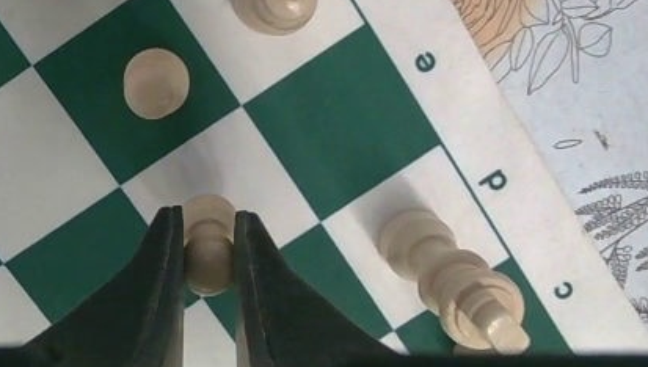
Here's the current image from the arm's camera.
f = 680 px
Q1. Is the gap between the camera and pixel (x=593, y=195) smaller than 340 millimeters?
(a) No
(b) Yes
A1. (b)

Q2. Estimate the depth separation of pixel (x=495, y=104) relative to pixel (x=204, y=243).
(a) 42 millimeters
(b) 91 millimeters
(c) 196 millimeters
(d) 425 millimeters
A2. (a)

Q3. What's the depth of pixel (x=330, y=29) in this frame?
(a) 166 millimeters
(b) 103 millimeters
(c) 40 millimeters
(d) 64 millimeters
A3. (a)

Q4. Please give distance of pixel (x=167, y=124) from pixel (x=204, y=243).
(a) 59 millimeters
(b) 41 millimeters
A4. (b)

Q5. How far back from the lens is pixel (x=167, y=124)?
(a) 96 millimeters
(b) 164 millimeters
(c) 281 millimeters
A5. (b)

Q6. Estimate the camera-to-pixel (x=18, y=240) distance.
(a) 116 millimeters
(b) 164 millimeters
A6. (b)

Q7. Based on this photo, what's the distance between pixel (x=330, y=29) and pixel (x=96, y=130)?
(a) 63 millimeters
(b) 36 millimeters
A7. (a)

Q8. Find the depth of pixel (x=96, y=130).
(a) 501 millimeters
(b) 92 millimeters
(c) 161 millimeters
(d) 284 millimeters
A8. (c)

